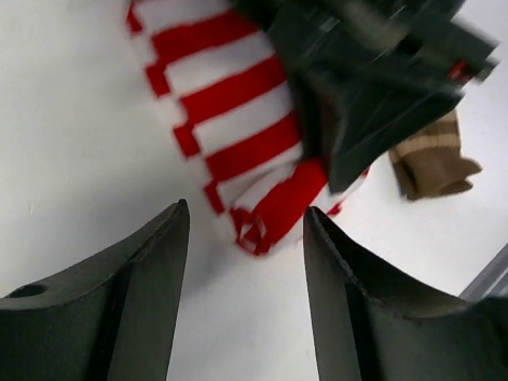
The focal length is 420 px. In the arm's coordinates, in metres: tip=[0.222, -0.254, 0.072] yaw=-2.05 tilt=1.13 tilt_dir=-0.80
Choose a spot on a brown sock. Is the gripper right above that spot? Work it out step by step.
Brown sock: pixel (429, 165)
Going straight down, the gripper lands at: (177, 216)
Gap right in the picture ≈ 0.171 m
Gap up in the picture ≈ 0.038 m
Picture right, in the arm's axes = (cos(yaw), sin(yaw)) = (cos(-2.05), sin(-2.05)) = (-0.461, -0.887)
Picture up, in the arm's axes = (-sin(yaw), cos(yaw)) = (0.887, -0.461)
Move = gap right * picture right + gap up * picture up = 0.171 * (-0.461, -0.887) + 0.038 * (0.887, -0.461) = (-0.045, -0.169) m
Target = tip + move = (0.222, -0.254) + (-0.045, -0.169) = (0.177, -0.423) m
Distance to move = sqrt((-0.045)^2 + (-0.169)^2) = 0.175 m
Lined up (within 0.02 m)? 0.175 >= 0.02, so no
